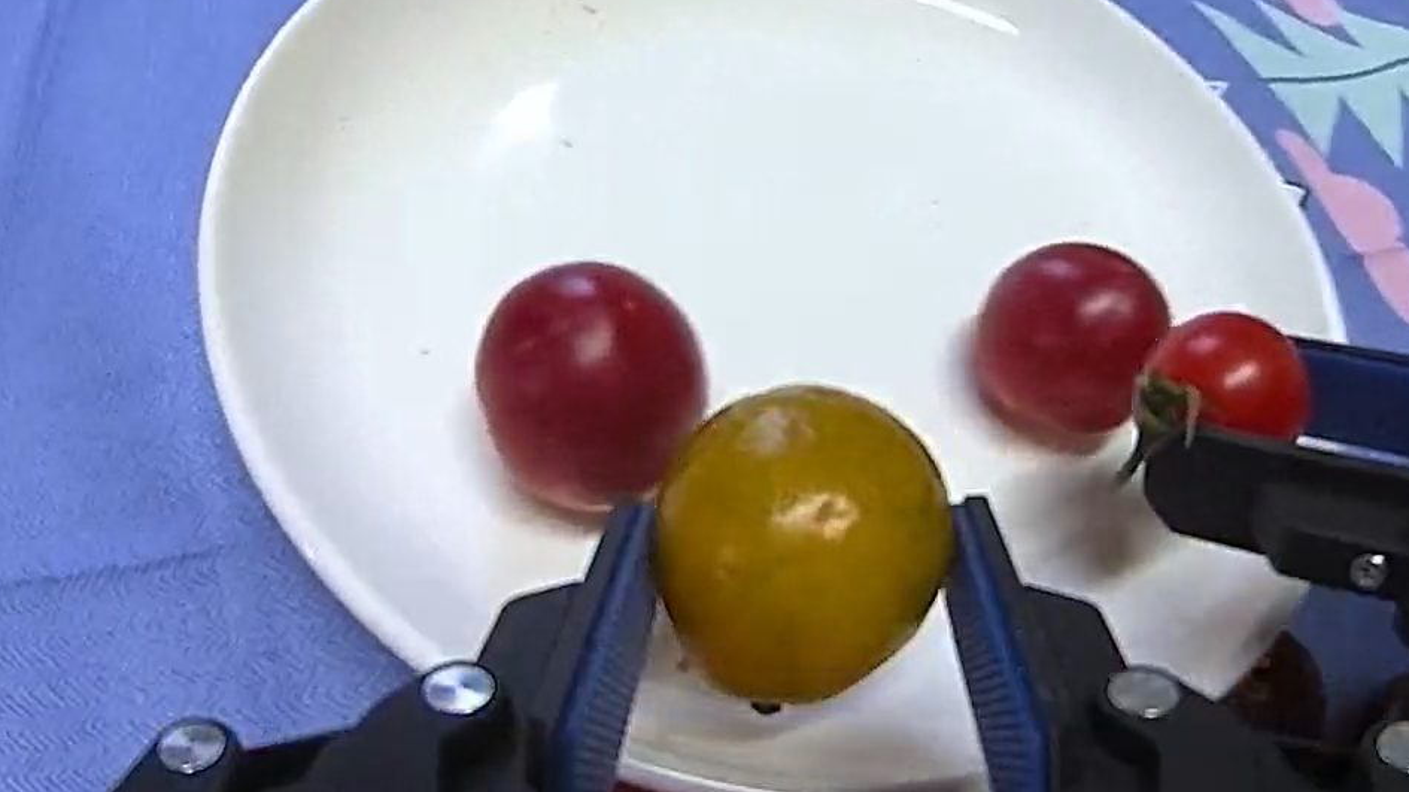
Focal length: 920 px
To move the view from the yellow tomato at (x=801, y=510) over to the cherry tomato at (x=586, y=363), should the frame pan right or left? left
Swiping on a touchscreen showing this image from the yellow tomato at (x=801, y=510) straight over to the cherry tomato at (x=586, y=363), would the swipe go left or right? left
